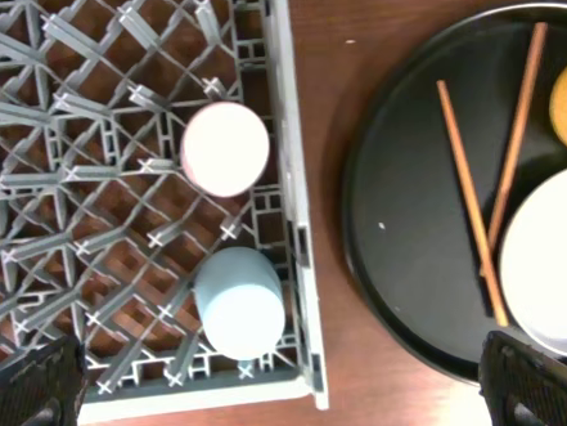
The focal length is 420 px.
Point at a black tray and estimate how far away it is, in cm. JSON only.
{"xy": [406, 233], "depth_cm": 39.9}
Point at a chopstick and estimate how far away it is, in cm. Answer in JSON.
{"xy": [469, 194], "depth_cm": 39.0}
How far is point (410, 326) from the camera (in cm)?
40.8
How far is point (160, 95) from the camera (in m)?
0.373
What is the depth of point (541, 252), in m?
0.403
